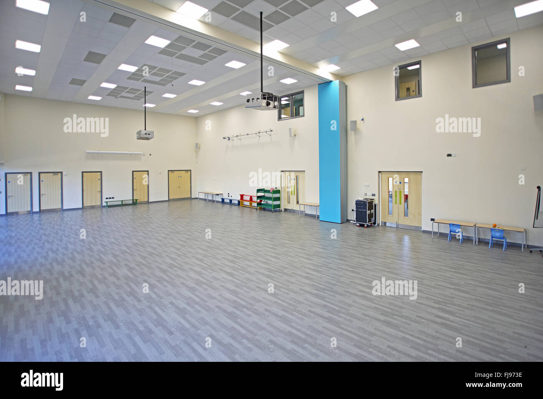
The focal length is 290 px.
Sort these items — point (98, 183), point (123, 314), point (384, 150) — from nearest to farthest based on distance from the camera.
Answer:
point (123, 314) < point (384, 150) < point (98, 183)

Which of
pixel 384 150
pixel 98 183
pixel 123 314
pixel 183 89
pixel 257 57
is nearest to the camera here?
pixel 123 314

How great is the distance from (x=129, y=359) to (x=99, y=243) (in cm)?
545

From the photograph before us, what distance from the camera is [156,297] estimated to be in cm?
426

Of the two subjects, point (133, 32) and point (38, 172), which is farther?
point (38, 172)

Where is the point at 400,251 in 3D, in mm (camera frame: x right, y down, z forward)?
(2877, 1167, 6473)

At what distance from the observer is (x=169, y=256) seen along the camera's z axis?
20.7ft

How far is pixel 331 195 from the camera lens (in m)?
10.1

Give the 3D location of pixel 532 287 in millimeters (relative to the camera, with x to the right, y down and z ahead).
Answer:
(3980, 1341, 4438)

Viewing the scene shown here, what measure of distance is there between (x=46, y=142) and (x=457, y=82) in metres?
15.5

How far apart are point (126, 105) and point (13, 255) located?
9881 mm

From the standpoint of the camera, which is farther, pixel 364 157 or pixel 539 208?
pixel 364 157

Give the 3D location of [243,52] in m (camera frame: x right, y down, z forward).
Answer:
(-0.68, -3.60, 7.14)

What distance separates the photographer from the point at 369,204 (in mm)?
9234

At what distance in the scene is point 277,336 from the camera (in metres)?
3.20

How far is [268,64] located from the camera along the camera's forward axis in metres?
8.02

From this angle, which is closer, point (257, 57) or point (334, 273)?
point (334, 273)

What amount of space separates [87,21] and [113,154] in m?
9.55

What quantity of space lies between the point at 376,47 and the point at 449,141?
3110 mm

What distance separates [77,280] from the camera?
495cm

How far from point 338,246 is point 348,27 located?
4929 millimetres

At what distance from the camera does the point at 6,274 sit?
5160 mm

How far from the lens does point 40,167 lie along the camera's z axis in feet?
41.4
